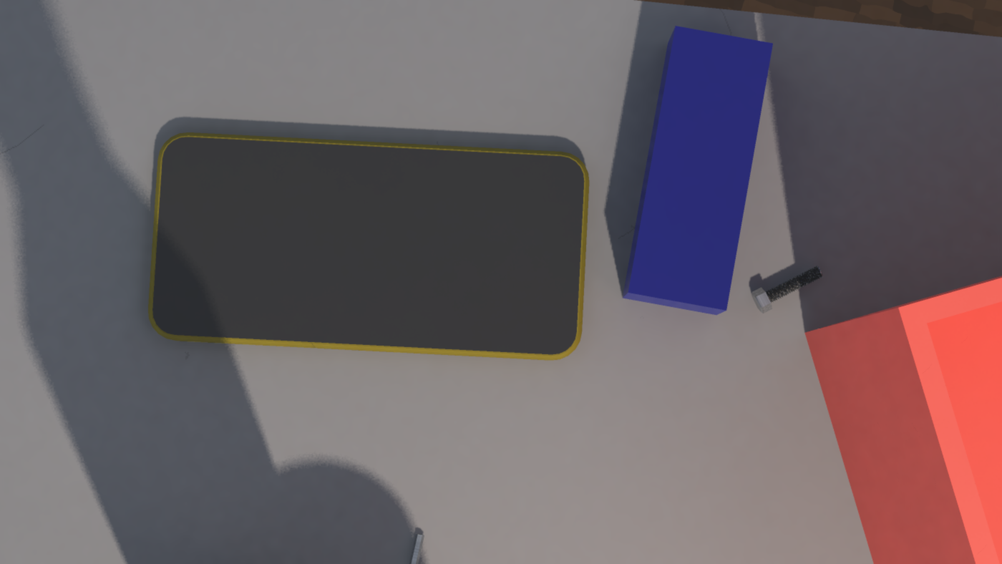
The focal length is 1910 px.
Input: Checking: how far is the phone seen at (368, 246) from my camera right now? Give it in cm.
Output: It's roughly 70.9 cm from the lens.
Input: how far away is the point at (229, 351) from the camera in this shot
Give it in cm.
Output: It's about 71.5 cm away.
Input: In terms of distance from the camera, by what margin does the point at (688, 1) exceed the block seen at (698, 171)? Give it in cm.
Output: Something like 93.4 cm.
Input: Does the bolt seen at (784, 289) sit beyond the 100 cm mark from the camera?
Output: no
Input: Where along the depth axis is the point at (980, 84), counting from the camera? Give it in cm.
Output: Approximately 72.1 cm.
